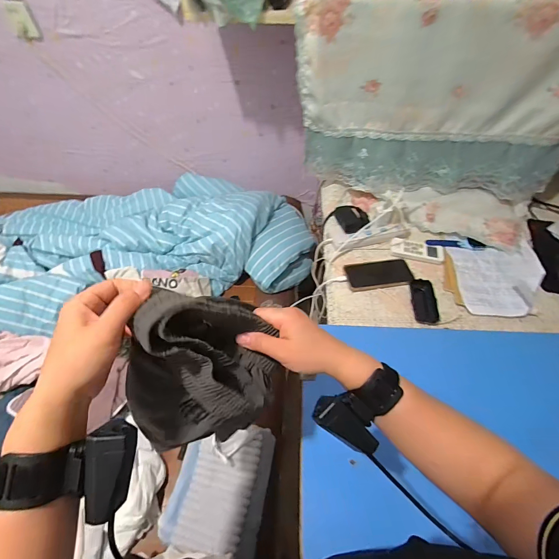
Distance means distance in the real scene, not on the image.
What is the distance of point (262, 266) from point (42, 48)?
1014mm

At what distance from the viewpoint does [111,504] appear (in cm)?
25.2

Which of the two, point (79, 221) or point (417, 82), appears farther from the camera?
point (79, 221)

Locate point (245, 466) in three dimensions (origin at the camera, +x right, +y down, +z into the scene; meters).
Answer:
(-0.078, 0.436, 0.747)

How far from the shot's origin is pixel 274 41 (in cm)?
99.8

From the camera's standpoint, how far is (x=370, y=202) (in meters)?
0.920

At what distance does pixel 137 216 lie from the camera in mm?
1214

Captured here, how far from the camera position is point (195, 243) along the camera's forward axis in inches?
42.73

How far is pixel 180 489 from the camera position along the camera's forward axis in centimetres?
75.5

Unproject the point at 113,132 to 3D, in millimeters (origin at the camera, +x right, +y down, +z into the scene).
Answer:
(-653, -580, 1262)

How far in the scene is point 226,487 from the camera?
72.6 cm

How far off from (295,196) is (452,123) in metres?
0.754

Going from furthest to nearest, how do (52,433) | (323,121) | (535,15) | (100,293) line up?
(323,121) → (535,15) → (100,293) → (52,433)

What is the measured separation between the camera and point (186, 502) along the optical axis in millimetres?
734

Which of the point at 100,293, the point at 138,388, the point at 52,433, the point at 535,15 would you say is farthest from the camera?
the point at 535,15

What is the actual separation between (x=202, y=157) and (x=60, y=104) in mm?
542

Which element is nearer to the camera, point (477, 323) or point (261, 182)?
point (477, 323)

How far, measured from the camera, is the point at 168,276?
1.058 metres

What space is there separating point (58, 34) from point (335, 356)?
1.326 metres

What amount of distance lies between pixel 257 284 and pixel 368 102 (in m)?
0.635

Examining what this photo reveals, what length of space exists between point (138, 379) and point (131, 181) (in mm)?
1275

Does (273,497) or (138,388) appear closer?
(138,388)

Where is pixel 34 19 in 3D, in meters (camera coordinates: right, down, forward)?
(-0.751, -0.795, 0.981)
